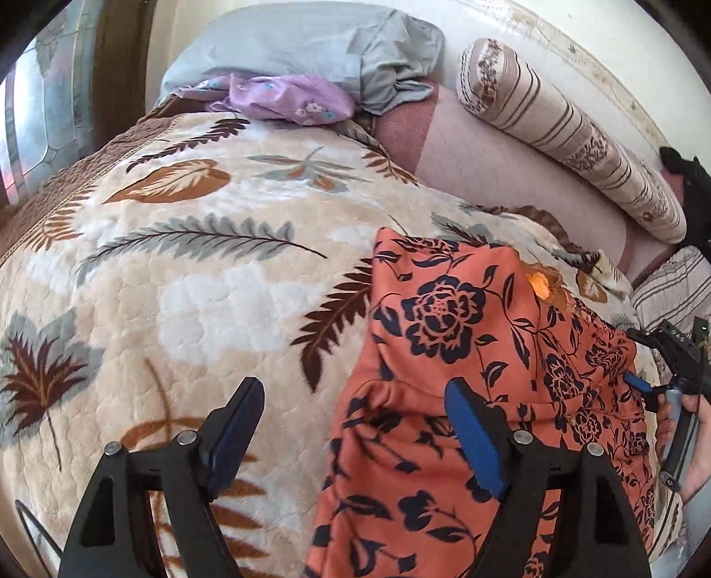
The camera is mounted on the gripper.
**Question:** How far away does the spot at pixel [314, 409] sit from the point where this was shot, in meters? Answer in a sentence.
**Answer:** In this image, the depth of the spot at pixel [314, 409] is roughly 0.142 meters.

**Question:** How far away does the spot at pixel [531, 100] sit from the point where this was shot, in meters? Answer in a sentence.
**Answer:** In this image, the depth of the spot at pixel [531, 100] is roughly 0.325 meters.

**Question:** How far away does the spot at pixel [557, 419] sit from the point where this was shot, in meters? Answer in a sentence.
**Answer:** In this image, the depth of the spot at pixel [557, 419] is roughly 0.169 meters.

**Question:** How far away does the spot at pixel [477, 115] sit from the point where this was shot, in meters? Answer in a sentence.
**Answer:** In this image, the depth of the spot at pixel [477, 115] is roughly 0.427 meters.

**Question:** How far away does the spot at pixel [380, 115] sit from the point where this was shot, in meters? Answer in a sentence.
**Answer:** In this image, the depth of the spot at pixel [380, 115] is roughly 0.478 meters.

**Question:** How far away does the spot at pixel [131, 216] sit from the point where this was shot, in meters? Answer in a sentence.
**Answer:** In this image, the depth of the spot at pixel [131, 216] is roughly 0.209 meters.

